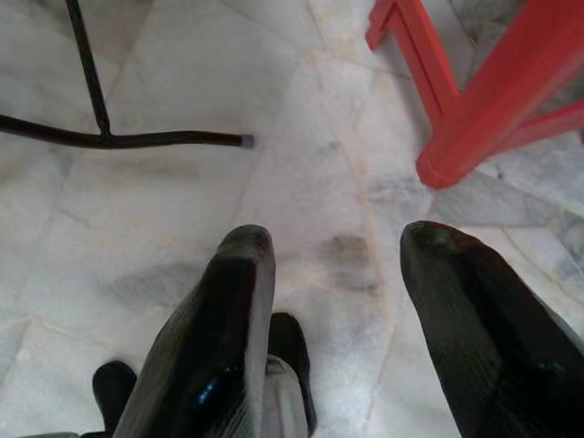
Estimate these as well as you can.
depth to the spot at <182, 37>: 0.780 meters
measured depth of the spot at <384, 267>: 0.655 meters
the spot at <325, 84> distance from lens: 0.722 meters
